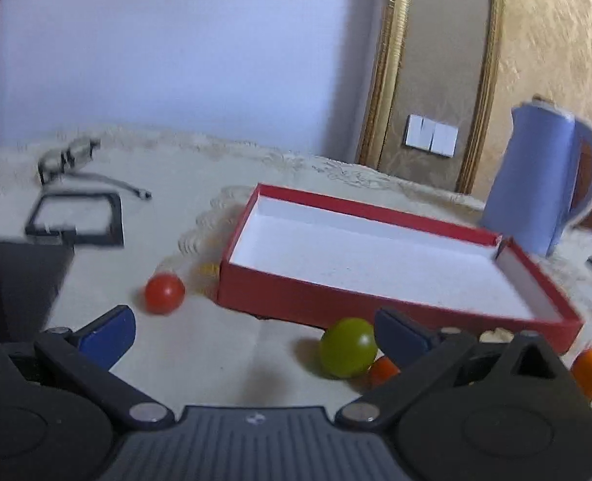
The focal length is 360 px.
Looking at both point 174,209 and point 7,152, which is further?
point 7,152

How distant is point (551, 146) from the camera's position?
443mm

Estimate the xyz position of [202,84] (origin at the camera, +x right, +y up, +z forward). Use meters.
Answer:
(-0.259, 0.443, 0.937)

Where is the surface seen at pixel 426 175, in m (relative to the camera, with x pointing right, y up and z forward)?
(0.398, 0.192, 1.040)

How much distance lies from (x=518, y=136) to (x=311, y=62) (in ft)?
2.16

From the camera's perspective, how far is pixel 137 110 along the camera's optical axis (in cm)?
93.7

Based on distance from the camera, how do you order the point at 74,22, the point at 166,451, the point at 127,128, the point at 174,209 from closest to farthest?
the point at 166,451
the point at 174,209
the point at 127,128
the point at 74,22

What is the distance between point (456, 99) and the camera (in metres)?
0.95

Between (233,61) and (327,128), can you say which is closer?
(233,61)

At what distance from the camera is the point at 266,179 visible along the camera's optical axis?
21.10 inches

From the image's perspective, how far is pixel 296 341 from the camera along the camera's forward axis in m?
0.22

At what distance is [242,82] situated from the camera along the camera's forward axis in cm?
95.2

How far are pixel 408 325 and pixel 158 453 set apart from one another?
9.1cm

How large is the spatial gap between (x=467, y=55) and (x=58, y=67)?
125.2 centimetres

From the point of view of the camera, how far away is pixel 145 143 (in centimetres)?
59.8

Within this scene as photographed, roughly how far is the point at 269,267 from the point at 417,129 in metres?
0.84

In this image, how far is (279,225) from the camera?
378 mm

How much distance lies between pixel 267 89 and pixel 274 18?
0.21 meters

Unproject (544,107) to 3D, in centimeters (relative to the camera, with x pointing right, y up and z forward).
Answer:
(39.6, 19.7, 44.0)

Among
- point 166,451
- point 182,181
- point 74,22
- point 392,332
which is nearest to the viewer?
point 166,451

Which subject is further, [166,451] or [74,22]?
[74,22]

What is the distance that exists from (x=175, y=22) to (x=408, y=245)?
2.936 feet

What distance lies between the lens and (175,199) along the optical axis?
394 millimetres
